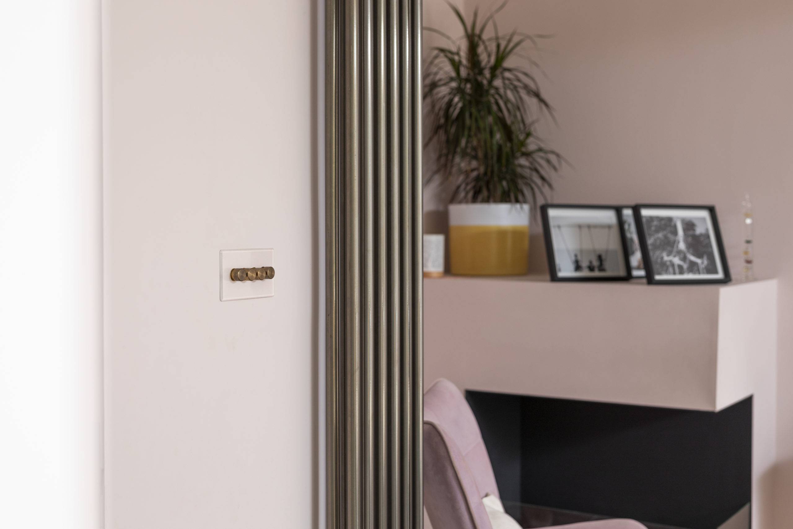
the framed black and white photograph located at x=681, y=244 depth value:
132.4 inches
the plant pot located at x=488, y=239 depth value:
141.1 inches
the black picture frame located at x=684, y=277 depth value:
129.9 inches
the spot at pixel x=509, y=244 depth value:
141.5 inches
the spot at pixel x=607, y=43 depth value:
147.3 inches
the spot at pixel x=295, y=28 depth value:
86.9 inches
